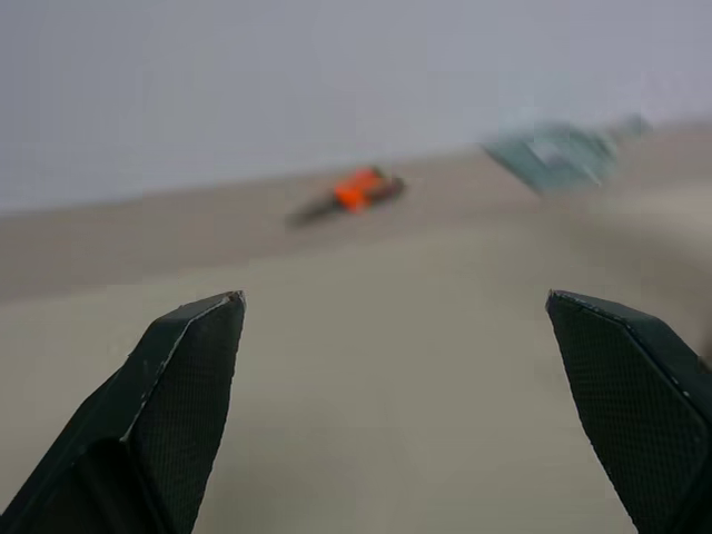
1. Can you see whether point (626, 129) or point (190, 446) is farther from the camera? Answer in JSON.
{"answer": "point (626, 129)"}
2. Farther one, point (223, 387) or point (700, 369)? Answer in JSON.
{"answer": "point (223, 387)"}
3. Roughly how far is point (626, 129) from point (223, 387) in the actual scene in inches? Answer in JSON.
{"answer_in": 31}
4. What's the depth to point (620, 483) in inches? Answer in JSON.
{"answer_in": 3}
